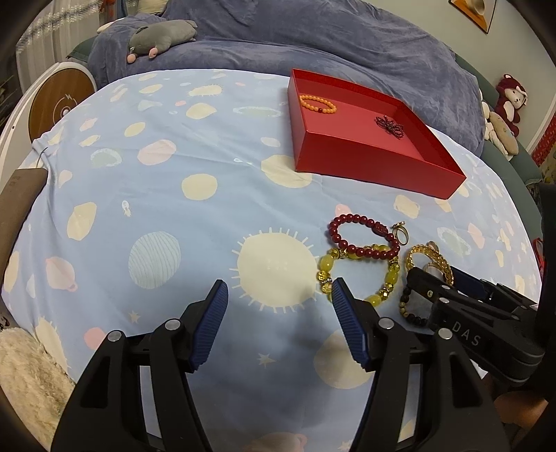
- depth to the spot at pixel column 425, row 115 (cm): 73.2
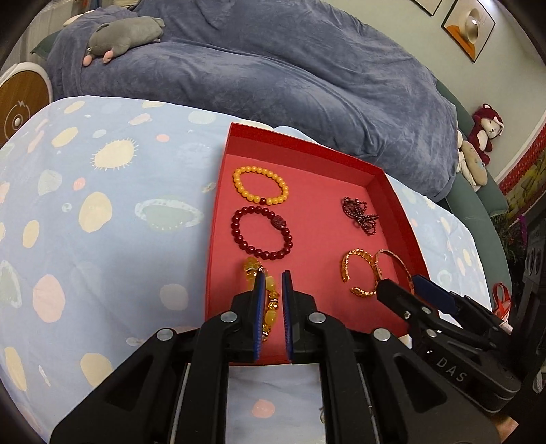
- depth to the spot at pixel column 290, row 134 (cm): 33.5
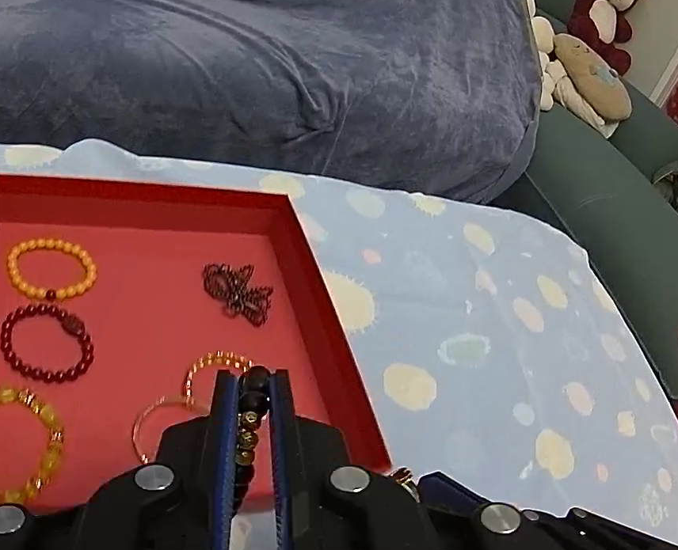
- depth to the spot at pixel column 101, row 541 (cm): 5.7
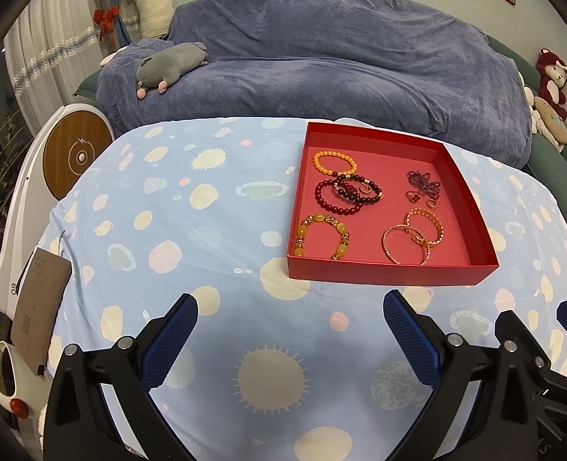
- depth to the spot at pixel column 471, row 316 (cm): 18.5
